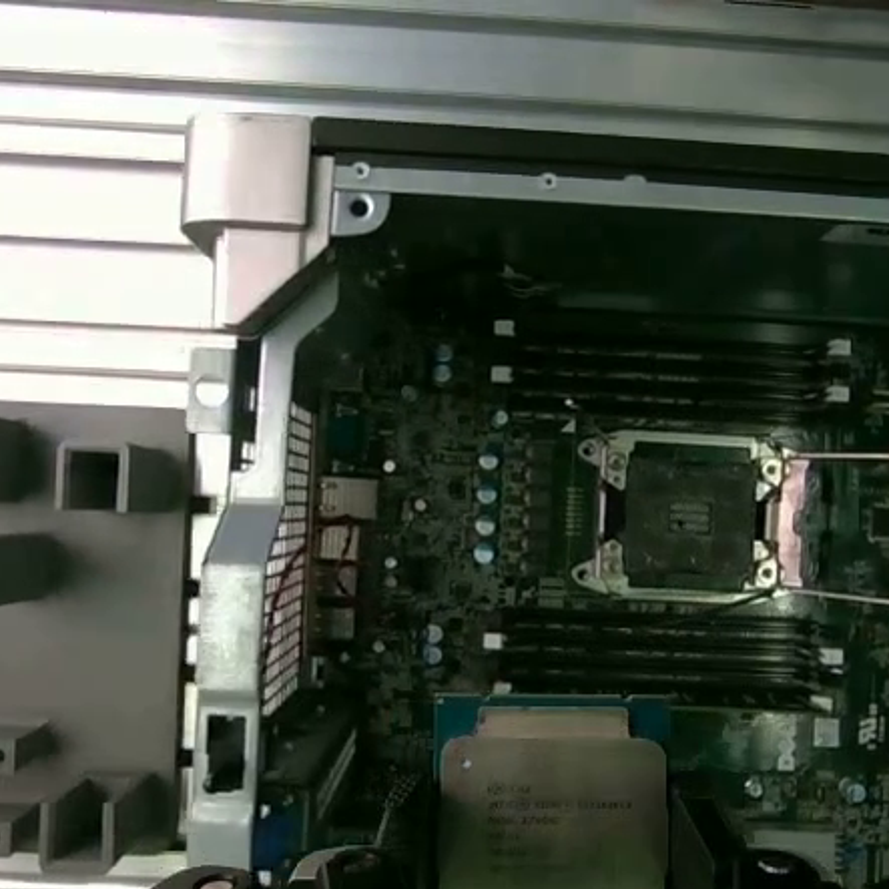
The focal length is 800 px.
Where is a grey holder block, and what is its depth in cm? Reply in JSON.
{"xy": [119, 480], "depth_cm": 33.1}
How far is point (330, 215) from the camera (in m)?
0.21
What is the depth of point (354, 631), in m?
0.35
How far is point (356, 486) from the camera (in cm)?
32.8
